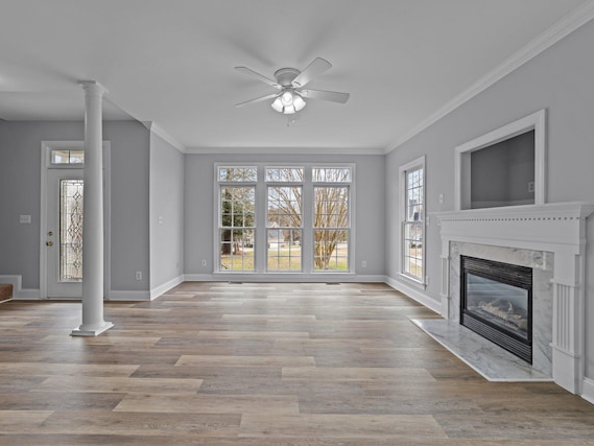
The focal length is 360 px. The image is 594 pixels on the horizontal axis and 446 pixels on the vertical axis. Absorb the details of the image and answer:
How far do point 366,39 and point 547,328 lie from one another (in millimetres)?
2641

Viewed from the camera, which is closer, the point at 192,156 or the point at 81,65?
the point at 81,65

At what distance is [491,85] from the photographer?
3568 millimetres

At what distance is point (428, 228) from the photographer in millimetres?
5051

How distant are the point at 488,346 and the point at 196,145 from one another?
222 inches

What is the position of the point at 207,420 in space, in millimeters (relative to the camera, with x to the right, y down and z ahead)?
(-534, 1171, 2087)

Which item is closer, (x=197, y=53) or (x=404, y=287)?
(x=197, y=53)

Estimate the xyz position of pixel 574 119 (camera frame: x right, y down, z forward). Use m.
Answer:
(1.94, -0.72, 2.56)

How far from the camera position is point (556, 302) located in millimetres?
2650

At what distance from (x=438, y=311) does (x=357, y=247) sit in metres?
2.59

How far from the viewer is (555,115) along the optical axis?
275 cm

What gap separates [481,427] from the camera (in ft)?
6.84

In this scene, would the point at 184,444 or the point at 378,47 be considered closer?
the point at 184,444

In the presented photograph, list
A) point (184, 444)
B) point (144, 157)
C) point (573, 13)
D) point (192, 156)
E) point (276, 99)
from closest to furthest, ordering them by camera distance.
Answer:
point (184, 444), point (573, 13), point (276, 99), point (144, 157), point (192, 156)

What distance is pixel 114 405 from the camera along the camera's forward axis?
2226 mm

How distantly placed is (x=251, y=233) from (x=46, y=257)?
136 inches

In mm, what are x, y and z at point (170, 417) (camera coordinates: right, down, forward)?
(-762, 1171, 2111)

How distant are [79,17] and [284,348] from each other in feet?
10.2

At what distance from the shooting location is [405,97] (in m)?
4.18

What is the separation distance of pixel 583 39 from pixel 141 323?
473cm

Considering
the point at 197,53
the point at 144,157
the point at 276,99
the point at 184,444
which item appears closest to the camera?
the point at 184,444

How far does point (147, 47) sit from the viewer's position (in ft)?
9.52

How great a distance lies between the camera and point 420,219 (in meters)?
5.53
